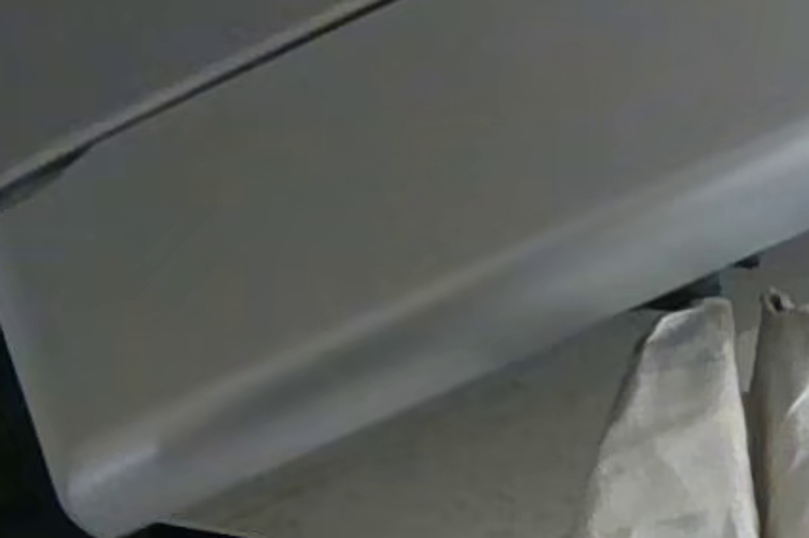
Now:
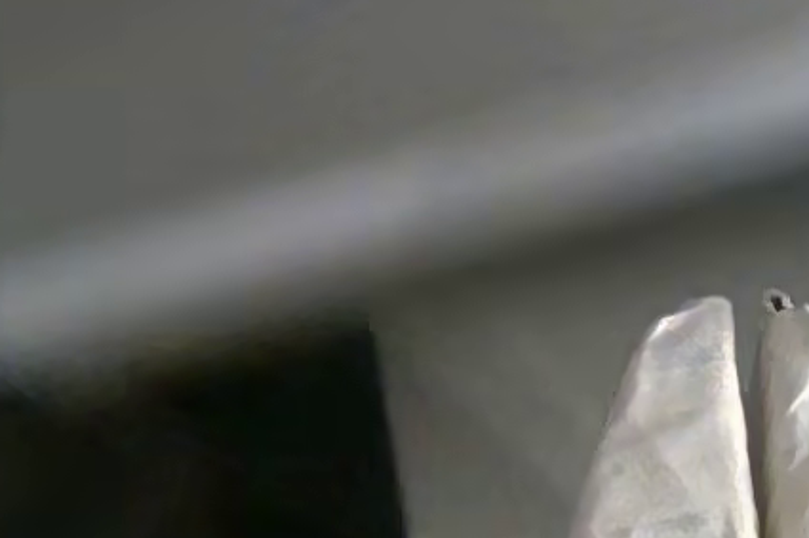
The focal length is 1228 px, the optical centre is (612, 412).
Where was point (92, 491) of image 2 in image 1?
out of view
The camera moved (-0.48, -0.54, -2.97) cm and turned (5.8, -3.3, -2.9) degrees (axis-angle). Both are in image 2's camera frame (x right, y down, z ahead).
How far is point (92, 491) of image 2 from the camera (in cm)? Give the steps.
Same point in image 1: out of view, so can't triangulate
Depth ≈ 47.1 cm
